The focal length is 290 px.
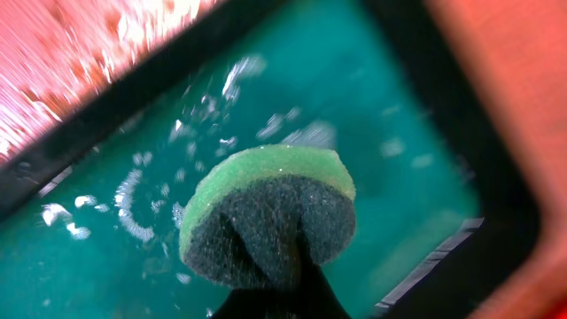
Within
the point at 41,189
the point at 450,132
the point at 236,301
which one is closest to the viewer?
the point at 236,301

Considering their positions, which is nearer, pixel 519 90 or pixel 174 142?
pixel 174 142

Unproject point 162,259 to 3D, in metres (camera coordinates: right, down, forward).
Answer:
(-0.062, 0.050, 0.146)

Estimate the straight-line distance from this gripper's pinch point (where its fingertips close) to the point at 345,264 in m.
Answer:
0.08

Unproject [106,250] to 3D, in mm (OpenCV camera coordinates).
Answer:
(-88, 44, 140)

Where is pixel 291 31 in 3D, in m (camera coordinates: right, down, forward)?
(0.003, -0.065, 0.145)

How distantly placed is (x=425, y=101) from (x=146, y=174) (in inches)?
6.01

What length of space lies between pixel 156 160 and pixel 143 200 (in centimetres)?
2.1

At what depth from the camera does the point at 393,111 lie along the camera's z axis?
159mm

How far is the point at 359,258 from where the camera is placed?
0.546 ft

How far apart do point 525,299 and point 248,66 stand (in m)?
0.24

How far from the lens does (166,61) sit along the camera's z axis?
0.14 m

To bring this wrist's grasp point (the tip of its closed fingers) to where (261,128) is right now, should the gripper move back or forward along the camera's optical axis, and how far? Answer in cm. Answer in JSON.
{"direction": "forward", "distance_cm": 5.3}

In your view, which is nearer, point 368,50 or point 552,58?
point 368,50

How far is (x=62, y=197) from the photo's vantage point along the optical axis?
0.13 m

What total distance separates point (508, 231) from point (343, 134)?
109mm

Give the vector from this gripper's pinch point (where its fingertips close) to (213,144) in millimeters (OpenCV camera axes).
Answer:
(-34, -42, 49)

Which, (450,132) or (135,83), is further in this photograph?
(450,132)

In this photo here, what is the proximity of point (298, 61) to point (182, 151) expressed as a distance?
0.07 metres

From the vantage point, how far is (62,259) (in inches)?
5.40

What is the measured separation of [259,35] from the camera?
143 mm

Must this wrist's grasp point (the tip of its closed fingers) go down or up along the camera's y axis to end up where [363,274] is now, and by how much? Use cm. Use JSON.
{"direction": "down", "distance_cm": 3.3}

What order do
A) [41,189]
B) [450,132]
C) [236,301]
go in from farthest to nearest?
[450,132] → [41,189] → [236,301]

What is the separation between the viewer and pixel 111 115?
0.439 feet

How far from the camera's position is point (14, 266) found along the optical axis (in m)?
0.13

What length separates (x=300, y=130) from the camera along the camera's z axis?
152 mm

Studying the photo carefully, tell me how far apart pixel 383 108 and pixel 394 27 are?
0.136 feet
